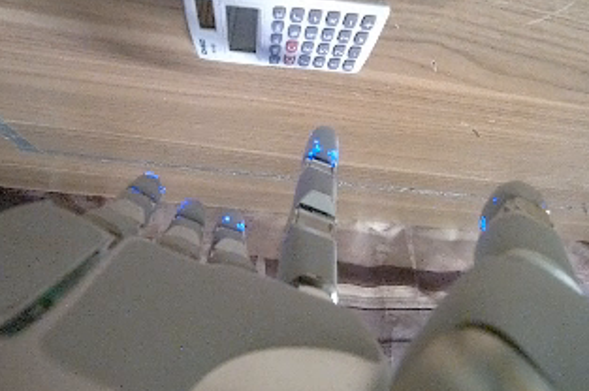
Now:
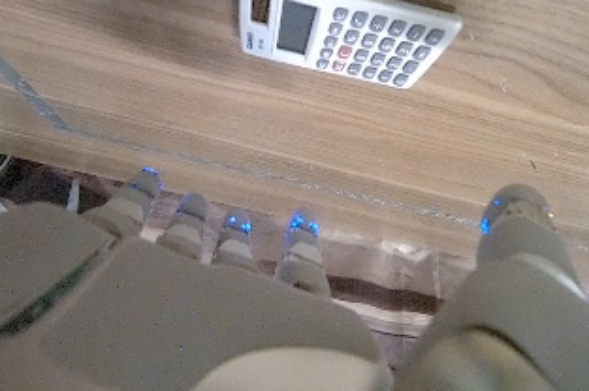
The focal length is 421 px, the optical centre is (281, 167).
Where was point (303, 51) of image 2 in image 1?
[254, 50]
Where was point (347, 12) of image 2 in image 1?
[285, 9]
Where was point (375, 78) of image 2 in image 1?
[325, 66]
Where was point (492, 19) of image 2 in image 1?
[410, 10]
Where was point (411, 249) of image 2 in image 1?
[384, 226]
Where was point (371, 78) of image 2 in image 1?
[321, 66]
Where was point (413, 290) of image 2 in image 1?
[390, 265]
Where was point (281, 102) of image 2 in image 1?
[238, 101]
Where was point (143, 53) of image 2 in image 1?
[101, 70]
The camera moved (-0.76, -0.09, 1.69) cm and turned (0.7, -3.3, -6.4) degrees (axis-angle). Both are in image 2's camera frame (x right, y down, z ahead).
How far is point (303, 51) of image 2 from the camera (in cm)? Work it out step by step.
In image 1: (254, 50)
Lens distortion: small, but non-square pixels can throw off triangulation
Depth ≈ 18.7 cm
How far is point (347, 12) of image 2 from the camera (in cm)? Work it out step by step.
In image 1: (285, 9)
Lens distortion: small, but non-square pixels can throw off triangulation
Depth ≈ 15.3 cm
